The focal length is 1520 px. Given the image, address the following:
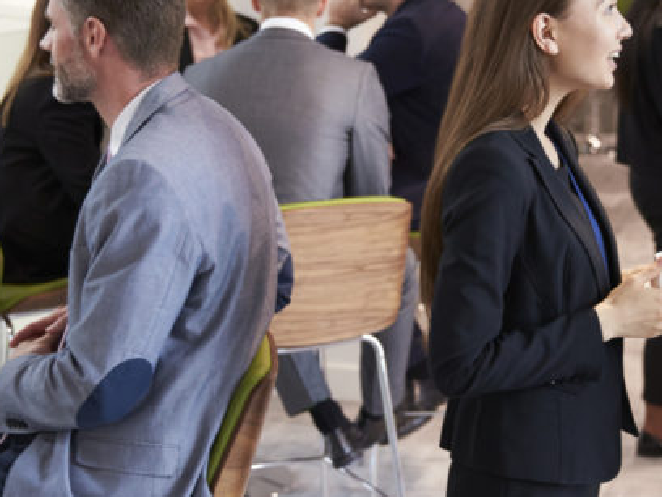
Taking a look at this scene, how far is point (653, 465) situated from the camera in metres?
4.38

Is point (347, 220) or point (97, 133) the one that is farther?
point (97, 133)

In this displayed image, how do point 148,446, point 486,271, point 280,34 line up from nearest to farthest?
1. point 486,271
2. point 148,446
3. point 280,34

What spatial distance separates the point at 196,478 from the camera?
2310mm

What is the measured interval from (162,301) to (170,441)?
0.74 feet

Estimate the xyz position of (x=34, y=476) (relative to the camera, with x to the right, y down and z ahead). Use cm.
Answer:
(-43, 33, 227)

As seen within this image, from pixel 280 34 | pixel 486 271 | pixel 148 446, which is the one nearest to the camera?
pixel 486 271

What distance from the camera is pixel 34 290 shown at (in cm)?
383

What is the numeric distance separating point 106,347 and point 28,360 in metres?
0.17

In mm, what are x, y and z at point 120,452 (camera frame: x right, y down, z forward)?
(-304, 297, 2266)

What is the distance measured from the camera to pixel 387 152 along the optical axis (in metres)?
3.97

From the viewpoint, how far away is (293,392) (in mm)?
4214

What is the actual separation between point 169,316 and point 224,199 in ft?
0.64

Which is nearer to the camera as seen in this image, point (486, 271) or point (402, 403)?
point (486, 271)

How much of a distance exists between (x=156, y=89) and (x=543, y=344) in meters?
0.76

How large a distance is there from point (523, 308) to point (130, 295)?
0.57m

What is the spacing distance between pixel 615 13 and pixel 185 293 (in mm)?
725

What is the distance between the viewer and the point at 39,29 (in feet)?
12.5

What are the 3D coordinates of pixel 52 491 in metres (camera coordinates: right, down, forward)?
(-0.40, 0.35, 2.26)

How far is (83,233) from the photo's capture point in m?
2.24

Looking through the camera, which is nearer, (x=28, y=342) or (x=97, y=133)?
(x=28, y=342)

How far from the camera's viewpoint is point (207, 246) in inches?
87.8

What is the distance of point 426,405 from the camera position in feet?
15.1
